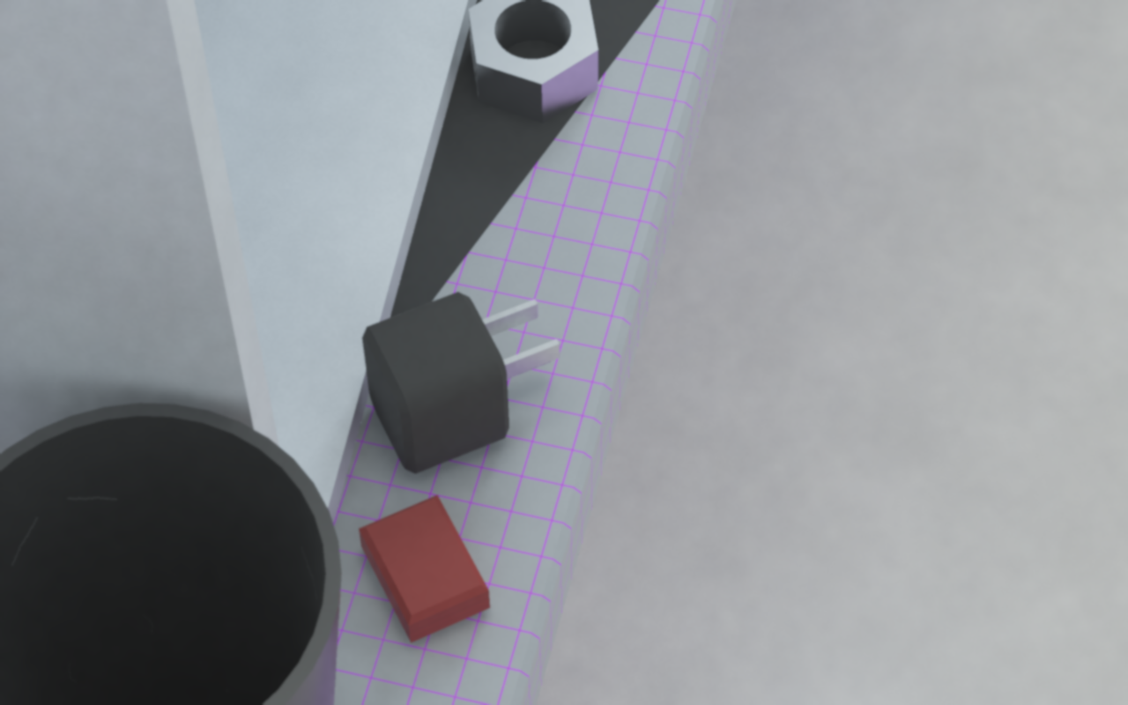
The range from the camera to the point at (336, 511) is 25.5 inches.
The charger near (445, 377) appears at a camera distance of 24.7 inches.
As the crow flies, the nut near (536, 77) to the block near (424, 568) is 5.7 inches.
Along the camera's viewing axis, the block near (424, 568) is 24.6 inches out.
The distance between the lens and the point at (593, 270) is 27.0 inches.
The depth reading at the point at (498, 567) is 25.2 inches.
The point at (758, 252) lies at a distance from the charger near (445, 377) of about 44.0 inches.
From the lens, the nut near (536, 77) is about 27.5 inches away.
